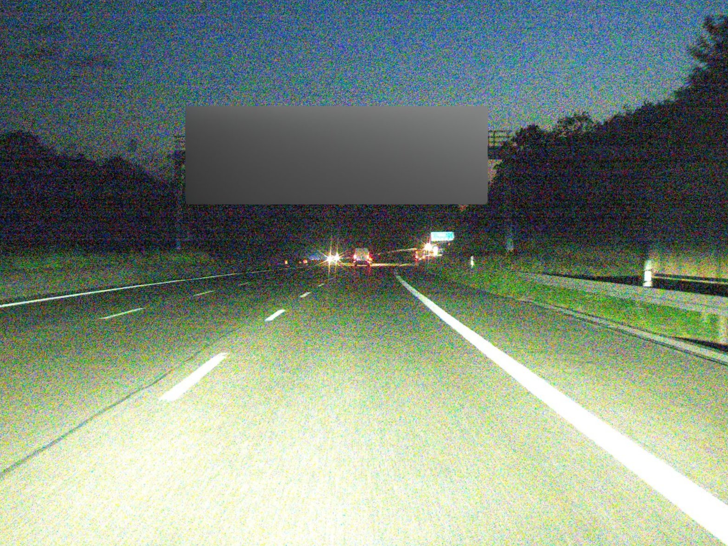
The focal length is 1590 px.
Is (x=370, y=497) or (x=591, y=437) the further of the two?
(x=591, y=437)

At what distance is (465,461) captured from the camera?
38.0 feet

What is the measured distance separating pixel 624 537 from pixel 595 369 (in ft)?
39.3

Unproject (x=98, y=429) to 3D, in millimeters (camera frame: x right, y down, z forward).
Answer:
(-2216, 1295, 13241)

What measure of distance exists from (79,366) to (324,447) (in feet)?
28.2

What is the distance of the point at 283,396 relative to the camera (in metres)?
16.5

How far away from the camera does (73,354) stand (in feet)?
73.1

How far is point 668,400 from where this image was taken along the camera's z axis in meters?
16.5

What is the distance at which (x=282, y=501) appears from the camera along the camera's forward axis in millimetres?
9679

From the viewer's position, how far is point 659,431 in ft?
44.6

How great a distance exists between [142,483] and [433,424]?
420 centimetres

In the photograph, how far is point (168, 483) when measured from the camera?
10.3m

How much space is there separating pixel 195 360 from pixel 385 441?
9027 mm

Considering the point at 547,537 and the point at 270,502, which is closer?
the point at 547,537

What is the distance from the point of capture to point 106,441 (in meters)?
12.5

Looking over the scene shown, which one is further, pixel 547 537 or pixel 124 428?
pixel 124 428

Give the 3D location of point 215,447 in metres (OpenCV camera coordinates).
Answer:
(-1.15, 1.34, 12.27)

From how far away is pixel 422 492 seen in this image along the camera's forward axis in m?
10.0

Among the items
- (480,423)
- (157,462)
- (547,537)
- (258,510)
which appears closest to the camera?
(547,537)

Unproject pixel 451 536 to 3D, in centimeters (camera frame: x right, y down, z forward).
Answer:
(47, 139, 842)

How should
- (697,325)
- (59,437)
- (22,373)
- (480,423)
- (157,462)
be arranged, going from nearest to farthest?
(157,462) < (59,437) < (480,423) < (22,373) < (697,325)

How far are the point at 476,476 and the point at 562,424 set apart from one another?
3.43m

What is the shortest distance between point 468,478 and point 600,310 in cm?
2682
